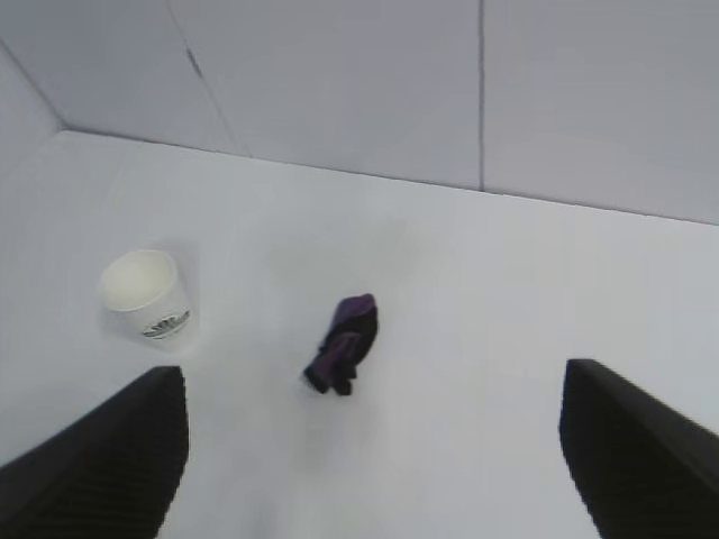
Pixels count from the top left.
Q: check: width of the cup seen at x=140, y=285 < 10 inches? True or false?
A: true
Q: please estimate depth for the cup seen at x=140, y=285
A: Close to 25.1 inches.
